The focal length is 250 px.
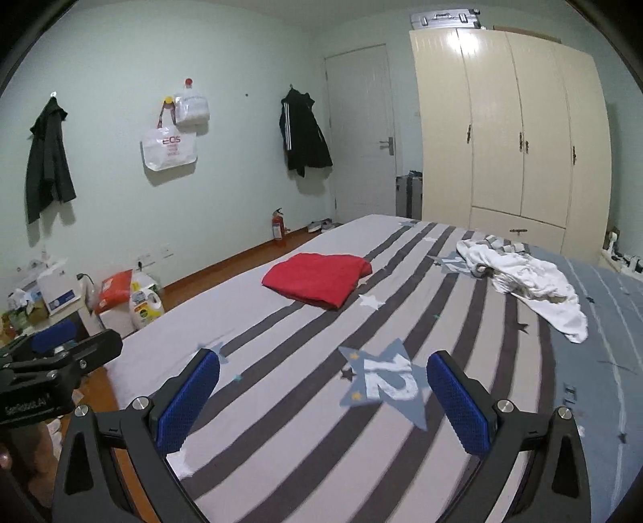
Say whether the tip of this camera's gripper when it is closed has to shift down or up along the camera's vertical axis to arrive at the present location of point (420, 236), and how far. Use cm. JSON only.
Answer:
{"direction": "up", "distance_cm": 20.3}

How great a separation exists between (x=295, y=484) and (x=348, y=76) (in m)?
3.03

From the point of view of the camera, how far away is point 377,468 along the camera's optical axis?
0.765ft

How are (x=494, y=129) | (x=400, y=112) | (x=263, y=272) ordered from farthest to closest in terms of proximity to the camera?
(x=400, y=112) > (x=494, y=129) > (x=263, y=272)

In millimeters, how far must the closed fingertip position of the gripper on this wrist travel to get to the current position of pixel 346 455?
236

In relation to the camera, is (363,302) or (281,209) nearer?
(363,302)

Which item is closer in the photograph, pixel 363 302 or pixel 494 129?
pixel 363 302

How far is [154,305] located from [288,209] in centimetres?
160.3

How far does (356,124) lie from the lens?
223.5 centimetres

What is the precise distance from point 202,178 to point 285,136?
2.904 feet

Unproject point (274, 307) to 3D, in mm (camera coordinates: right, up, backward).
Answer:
(-115, -77, -592)

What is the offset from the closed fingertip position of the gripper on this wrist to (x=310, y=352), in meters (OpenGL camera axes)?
(-0.022, -0.106, -0.314)

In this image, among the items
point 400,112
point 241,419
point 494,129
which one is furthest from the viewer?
point 400,112

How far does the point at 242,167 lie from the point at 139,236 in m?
1.03

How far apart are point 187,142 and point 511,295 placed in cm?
199.2

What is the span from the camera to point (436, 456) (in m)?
0.23

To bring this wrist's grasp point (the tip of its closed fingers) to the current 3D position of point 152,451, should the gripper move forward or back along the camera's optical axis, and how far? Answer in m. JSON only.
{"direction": "back", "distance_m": 0.087}

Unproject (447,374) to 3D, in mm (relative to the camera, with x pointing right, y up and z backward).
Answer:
(52, -41, -86)

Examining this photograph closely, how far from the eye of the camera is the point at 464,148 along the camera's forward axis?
1.30m

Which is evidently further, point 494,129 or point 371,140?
point 371,140

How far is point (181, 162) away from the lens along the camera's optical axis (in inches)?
55.07

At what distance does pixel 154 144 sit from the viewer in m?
1.20

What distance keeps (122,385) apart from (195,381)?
19.49 inches

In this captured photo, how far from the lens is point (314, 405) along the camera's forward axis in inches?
13.24

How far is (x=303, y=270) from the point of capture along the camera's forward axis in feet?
2.29

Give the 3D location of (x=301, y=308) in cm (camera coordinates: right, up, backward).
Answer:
(-4.6, -7.7, -57.7)

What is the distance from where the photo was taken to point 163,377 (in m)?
0.39
